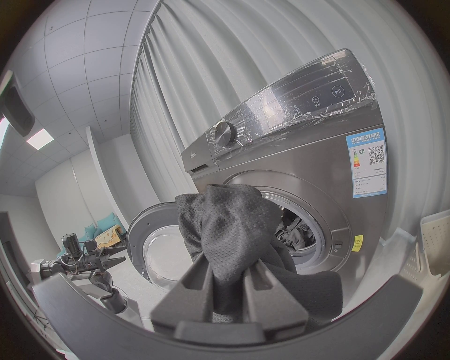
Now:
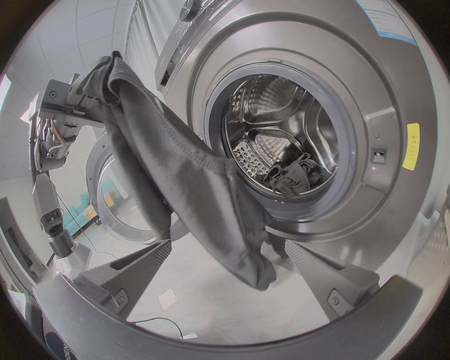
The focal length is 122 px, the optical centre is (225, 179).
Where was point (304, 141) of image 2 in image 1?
hidden
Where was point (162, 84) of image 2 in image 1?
[193, 171]
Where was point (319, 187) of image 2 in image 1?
[310, 247]
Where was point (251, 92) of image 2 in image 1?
hidden
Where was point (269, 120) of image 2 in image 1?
hidden
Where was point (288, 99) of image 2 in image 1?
hidden
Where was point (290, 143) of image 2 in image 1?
hidden
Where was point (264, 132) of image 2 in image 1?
hidden
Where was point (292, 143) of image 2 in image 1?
hidden
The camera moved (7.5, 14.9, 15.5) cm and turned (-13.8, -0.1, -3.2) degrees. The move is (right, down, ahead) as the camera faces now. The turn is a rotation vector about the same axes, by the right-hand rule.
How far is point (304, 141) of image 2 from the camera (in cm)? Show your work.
Match in image 1: hidden, so can't triangulate
Estimated depth ≈ 38.7 cm
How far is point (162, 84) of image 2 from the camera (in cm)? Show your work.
Match in image 1: (193, 171)
Lens distortion: too large to triangulate
Estimated depth ≈ 29.9 cm
